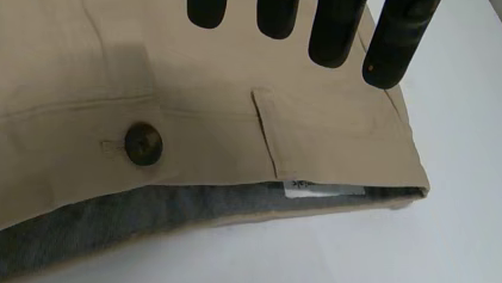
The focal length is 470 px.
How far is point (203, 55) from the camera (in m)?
0.254
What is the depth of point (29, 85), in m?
0.182
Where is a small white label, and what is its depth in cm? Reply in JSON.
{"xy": [297, 189], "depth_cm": 26.5}
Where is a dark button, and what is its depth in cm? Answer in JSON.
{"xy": [143, 143], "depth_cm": 19.9}
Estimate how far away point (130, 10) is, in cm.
23.3
